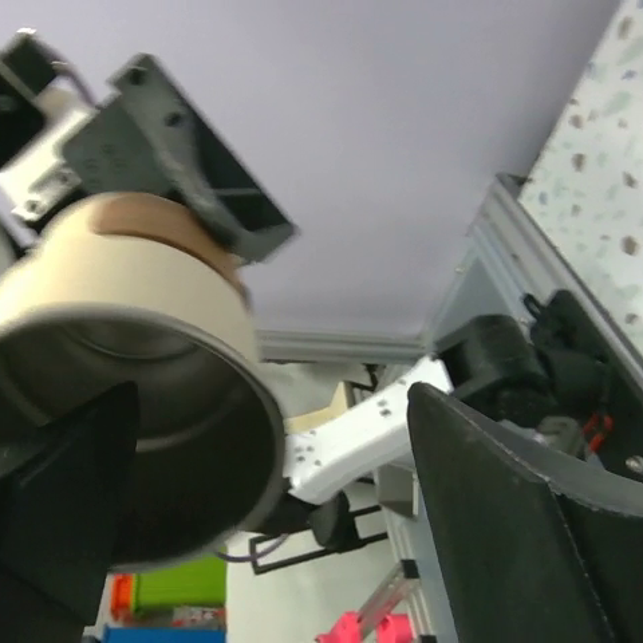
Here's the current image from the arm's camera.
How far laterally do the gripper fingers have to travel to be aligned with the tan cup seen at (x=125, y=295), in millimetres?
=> left by 27
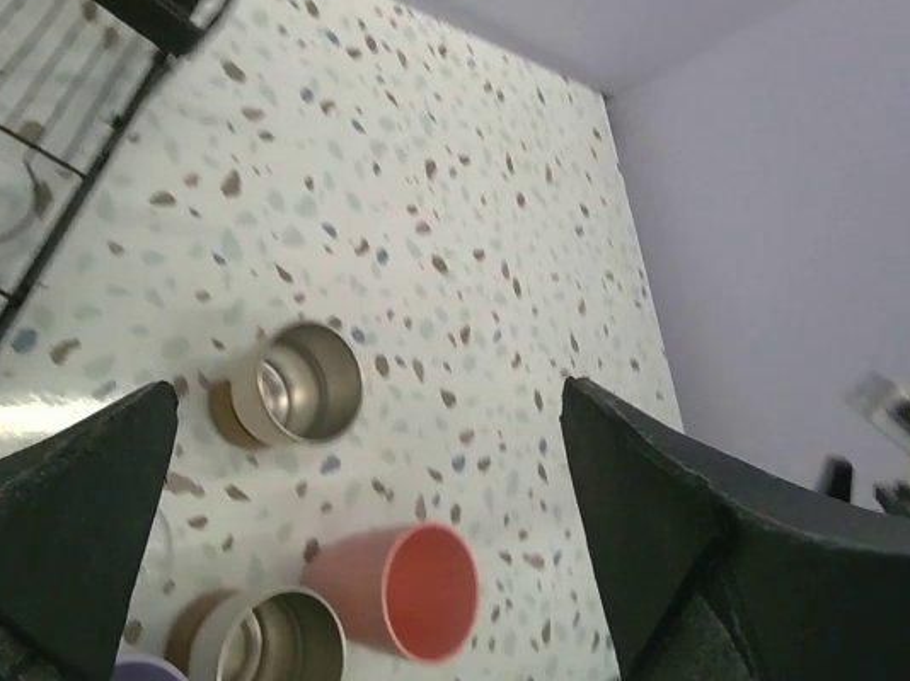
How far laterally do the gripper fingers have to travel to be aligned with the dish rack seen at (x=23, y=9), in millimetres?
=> left by 245
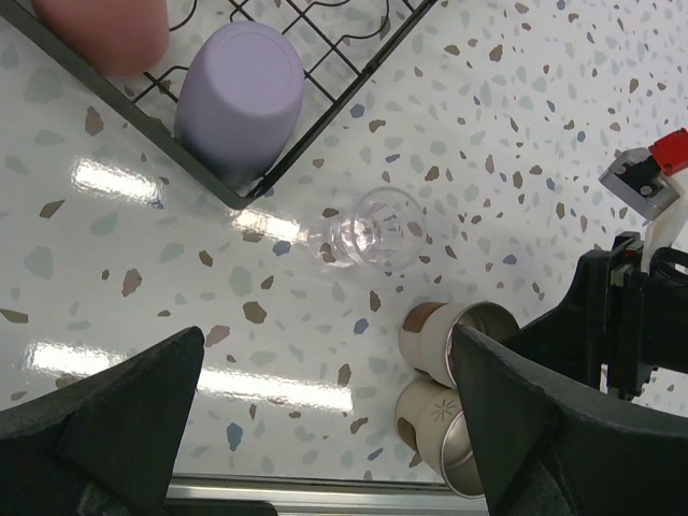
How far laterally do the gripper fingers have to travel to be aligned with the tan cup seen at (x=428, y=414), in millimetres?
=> right by 71
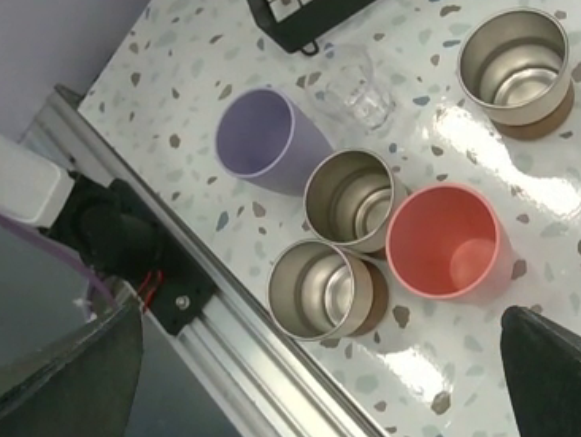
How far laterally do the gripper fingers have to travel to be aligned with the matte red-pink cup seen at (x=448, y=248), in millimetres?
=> right by 95
